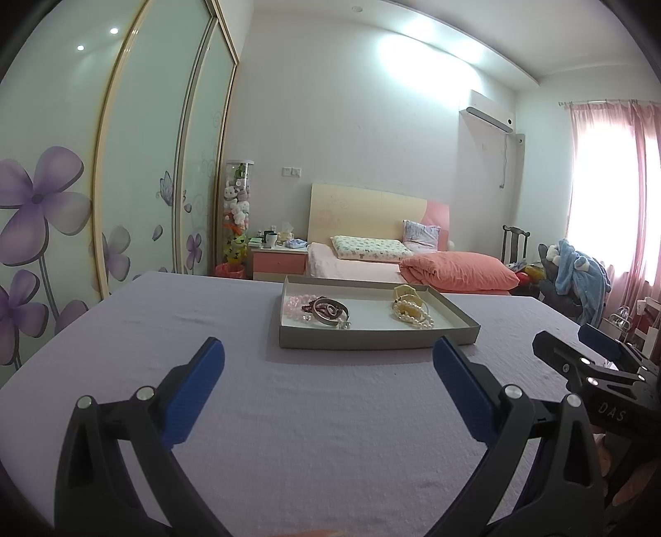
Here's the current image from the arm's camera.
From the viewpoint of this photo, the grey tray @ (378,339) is 34 centimetres away.
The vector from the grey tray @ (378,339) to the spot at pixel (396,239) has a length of 224 centimetres.
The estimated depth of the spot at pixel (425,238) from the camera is 236 centimetres.
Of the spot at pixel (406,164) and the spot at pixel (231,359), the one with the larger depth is the spot at pixel (406,164).
